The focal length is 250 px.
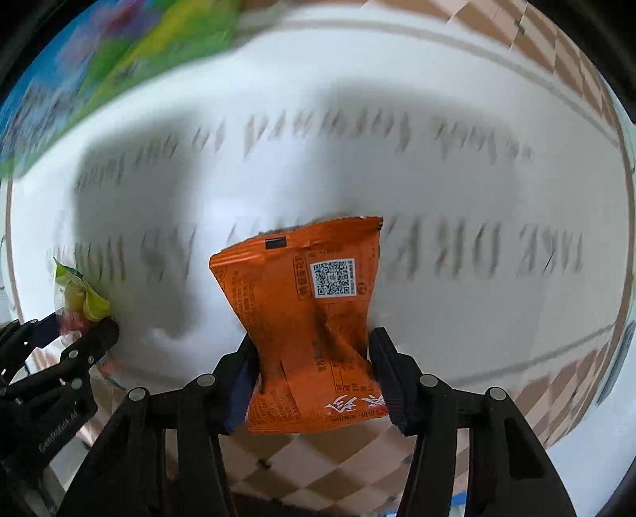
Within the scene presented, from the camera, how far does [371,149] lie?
0.328 ft

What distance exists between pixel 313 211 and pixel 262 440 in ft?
0.504

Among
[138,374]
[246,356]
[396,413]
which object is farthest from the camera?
[138,374]

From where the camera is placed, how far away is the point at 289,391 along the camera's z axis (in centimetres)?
9.3

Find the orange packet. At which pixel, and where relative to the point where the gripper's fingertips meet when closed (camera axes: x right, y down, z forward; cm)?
(306, 302), offset (-0.5, -2.4, -3.6)

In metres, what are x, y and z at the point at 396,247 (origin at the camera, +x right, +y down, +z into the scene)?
(0.037, -0.011, 0.109)

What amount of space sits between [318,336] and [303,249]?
0.111 ft

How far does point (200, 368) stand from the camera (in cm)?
12.9

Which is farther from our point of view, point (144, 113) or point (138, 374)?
point (138, 374)

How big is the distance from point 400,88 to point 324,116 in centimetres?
4.3

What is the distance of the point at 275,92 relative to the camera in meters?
0.095

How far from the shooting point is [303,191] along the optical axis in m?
0.105

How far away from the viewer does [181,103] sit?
0.096m

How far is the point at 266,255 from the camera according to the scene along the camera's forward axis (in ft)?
0.310

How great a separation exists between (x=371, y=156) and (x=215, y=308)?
107 millimetres

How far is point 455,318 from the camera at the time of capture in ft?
0.378

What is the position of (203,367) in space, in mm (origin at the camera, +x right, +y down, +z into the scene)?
(-68, 58, 129)

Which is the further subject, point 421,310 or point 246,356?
point 421,310
